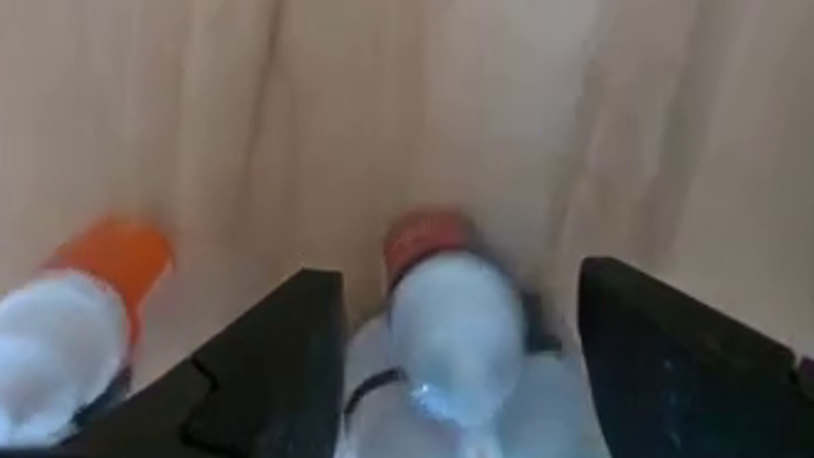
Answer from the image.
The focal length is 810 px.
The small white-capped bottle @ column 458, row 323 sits 10.7cm from the camera.
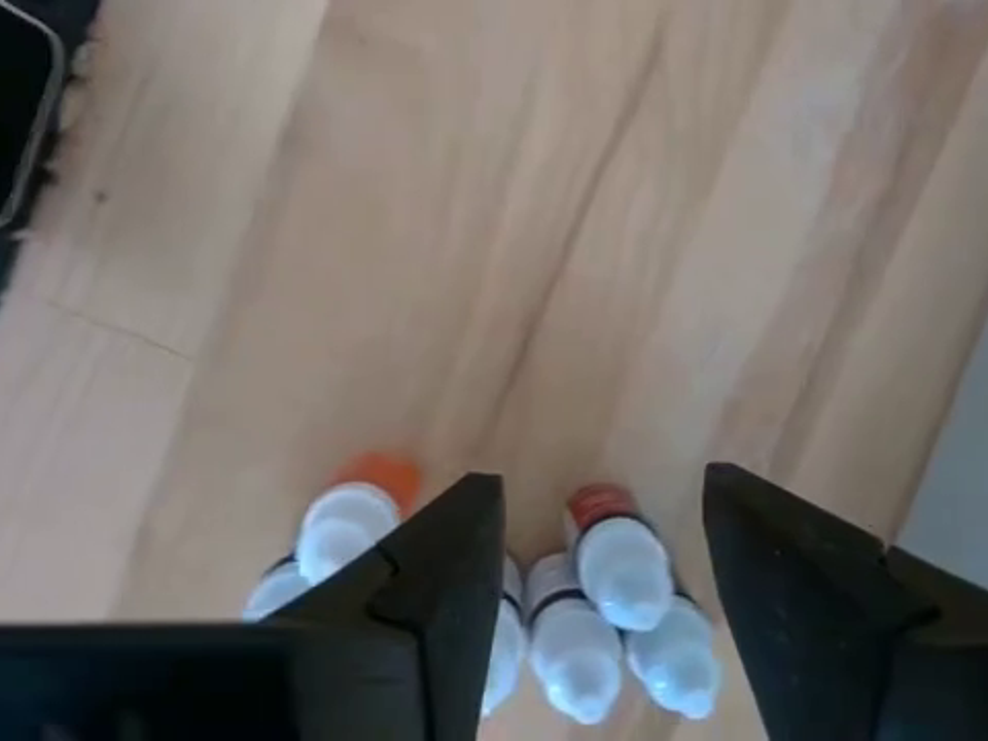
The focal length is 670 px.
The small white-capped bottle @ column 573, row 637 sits 12.2cm from the camera.
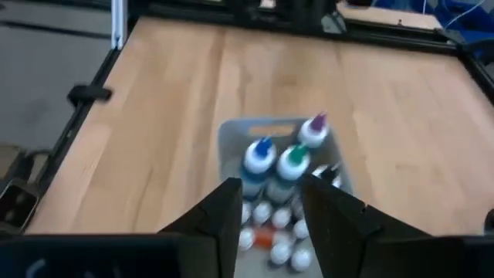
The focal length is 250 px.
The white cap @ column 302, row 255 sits 27.5cm from the camera.
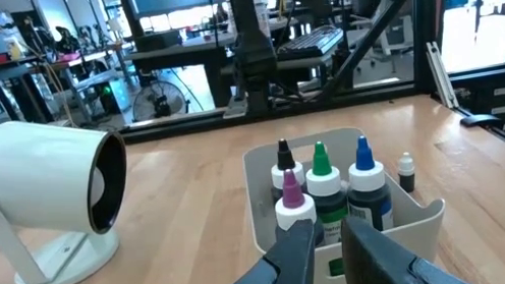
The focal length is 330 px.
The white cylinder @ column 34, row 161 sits 29.1cm from the camera.
